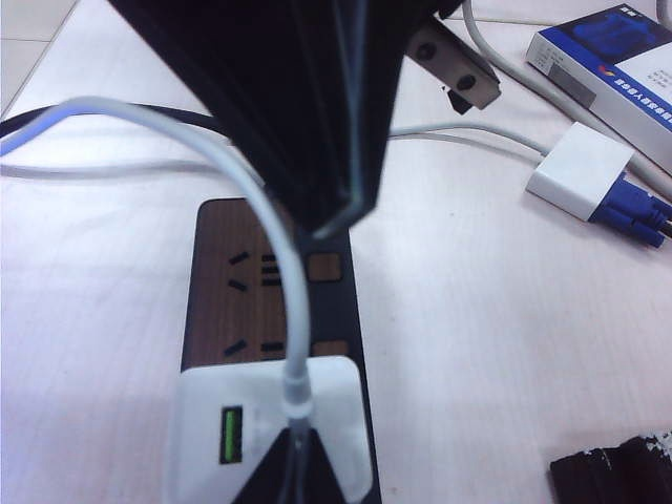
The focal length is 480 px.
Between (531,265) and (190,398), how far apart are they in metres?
0.162

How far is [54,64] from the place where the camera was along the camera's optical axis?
278 millimetres

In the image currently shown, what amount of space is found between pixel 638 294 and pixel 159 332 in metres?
0.209

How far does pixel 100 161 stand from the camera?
0.243m

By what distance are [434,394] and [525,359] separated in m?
0.042

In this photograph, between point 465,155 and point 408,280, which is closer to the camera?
point 408,280

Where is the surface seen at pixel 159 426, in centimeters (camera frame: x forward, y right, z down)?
(18.0, -6.9, 6.6)

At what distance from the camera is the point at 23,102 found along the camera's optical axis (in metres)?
0.263

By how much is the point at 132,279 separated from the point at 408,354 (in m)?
0.124

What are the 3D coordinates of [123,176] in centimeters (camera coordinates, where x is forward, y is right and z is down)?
(23.9, -10.9, -3.7)

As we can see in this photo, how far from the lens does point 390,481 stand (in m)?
0.173

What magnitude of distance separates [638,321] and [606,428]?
0.052 m

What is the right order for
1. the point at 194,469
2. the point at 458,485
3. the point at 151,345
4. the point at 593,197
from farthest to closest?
the point at 593,197, the point at 151,345, the point at 458,485, the point at 194,469

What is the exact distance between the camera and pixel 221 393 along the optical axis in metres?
0.120

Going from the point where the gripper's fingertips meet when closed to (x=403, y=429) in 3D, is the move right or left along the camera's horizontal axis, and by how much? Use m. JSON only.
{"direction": "right", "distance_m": 0.032}

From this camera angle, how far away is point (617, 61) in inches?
10.77

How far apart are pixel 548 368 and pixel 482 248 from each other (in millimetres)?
59

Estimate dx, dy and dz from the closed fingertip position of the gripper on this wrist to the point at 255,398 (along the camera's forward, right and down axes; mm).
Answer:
(23, -13, 0)

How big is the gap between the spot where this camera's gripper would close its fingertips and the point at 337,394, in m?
0.026

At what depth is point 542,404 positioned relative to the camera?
0.187 metres

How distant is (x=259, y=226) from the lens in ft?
0.596

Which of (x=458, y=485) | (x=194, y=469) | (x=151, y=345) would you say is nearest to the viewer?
(x=194, y=469)

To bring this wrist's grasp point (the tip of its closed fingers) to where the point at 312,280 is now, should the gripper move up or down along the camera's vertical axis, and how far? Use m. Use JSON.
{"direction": "up", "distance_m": 0.026}

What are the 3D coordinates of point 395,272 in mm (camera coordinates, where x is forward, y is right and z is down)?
(215, 24, 10)

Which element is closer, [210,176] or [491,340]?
[491,340]

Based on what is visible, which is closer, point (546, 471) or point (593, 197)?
point (546, 471)

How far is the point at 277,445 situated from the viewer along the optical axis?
0.293 ft
